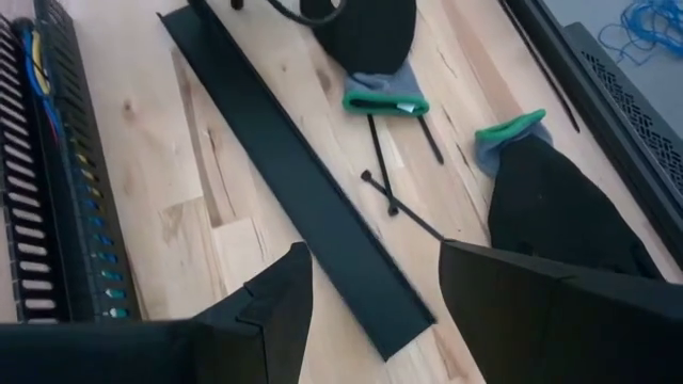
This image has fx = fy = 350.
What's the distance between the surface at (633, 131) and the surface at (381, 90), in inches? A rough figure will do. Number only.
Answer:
9
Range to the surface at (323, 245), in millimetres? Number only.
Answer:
288
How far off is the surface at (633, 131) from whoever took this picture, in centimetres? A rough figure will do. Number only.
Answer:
31
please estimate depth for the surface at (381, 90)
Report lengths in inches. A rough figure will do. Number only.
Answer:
13
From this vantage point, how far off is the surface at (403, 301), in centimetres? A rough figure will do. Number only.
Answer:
28
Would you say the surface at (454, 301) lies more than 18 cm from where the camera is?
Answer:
No
